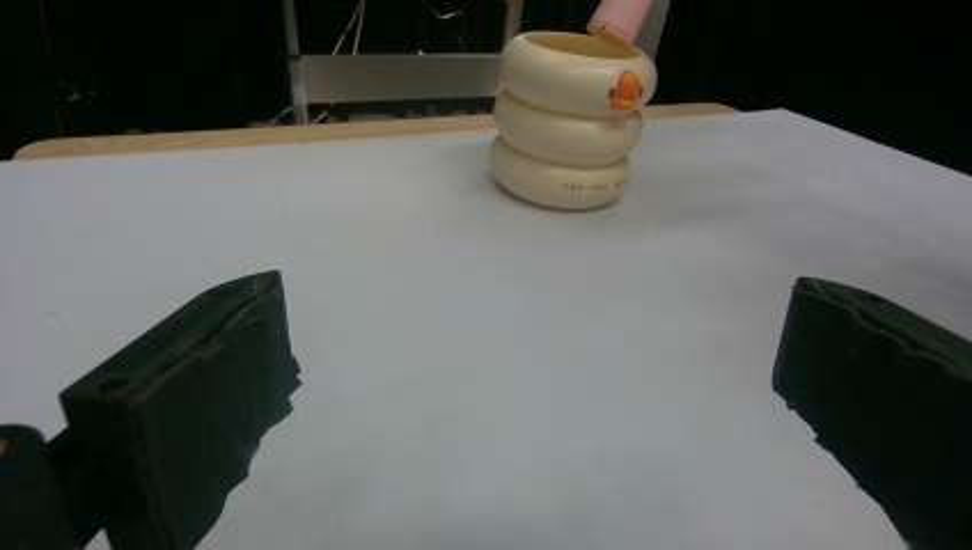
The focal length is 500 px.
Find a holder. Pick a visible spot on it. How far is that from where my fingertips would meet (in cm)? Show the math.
Where the fingertips would meet: pixel (528, 308), depth ≈ 11.4 cm
Holder: pixel (571, 120), depth ≈ 30.5 cm
Ahead = object depth − fingertip depth = 30.5 − 11.4 = 19.1 cm
Right of the fingertips ≈ 4.3 cm
Down from the fingertips ≈ -10.3 cm
Total distance = √(ahead² + right² + down²) = √(19.1² + 4.3² + (-10.3)²) = 22.1 cm
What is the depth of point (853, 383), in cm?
7.6
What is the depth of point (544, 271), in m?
0.281
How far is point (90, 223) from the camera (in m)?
0.277
